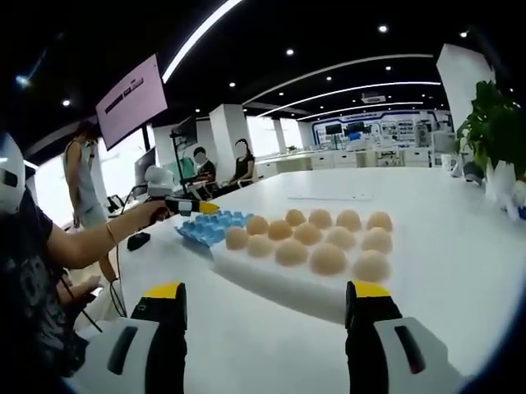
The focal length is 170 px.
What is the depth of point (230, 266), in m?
0.26
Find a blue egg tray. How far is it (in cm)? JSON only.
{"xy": [207, 229], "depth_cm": 38.6}
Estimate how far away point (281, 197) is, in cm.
65.4
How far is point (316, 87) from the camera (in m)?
4.13
